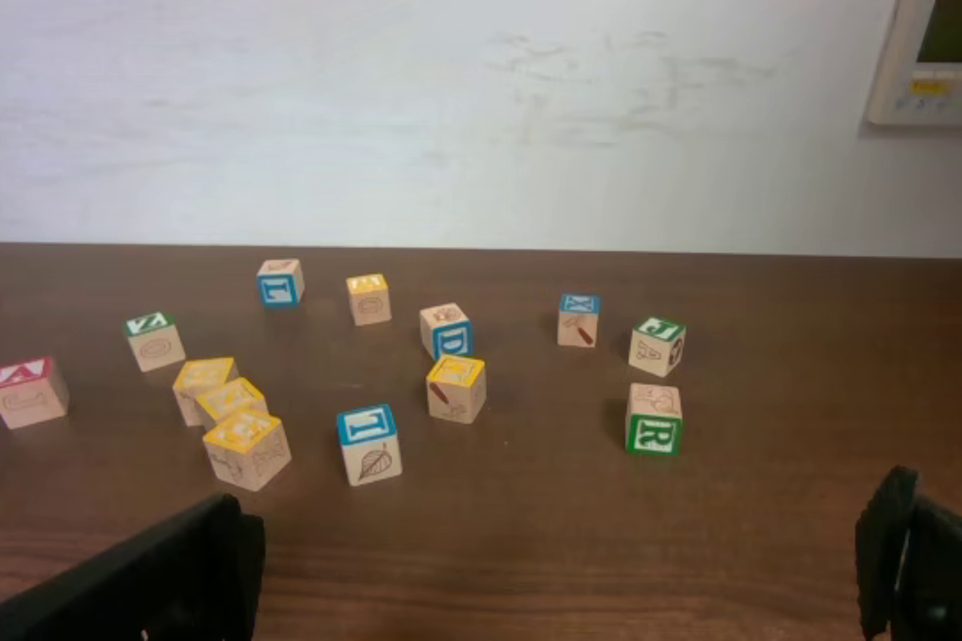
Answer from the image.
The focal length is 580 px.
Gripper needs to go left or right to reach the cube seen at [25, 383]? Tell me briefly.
Relative to my fingers, the cube seen at [25, 383] is on my left.
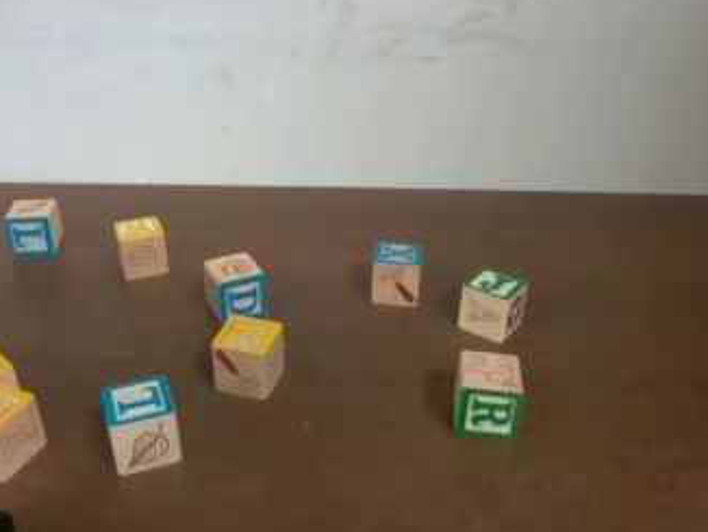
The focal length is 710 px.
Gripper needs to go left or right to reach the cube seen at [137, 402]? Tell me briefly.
Relative to my fingers, the cube seen at [137, 402] is on my left.
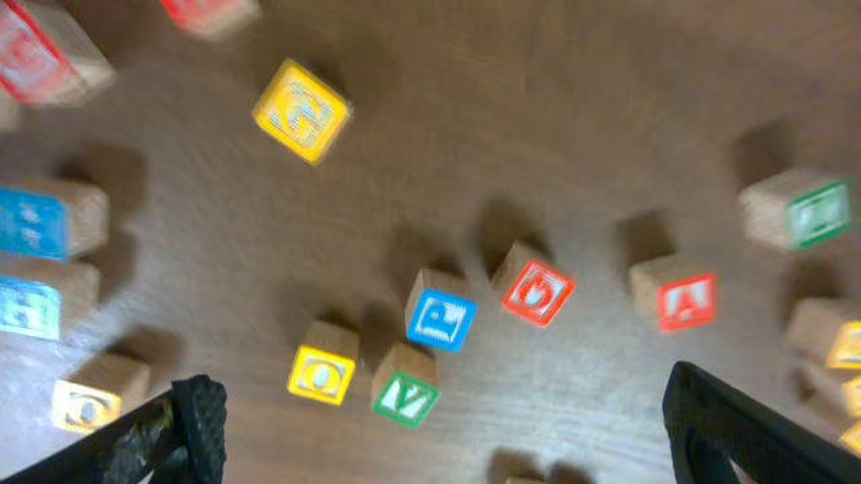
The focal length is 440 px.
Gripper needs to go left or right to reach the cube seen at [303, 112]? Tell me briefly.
Relative to my fingers, the cube seen at [303, 112] is on my left.
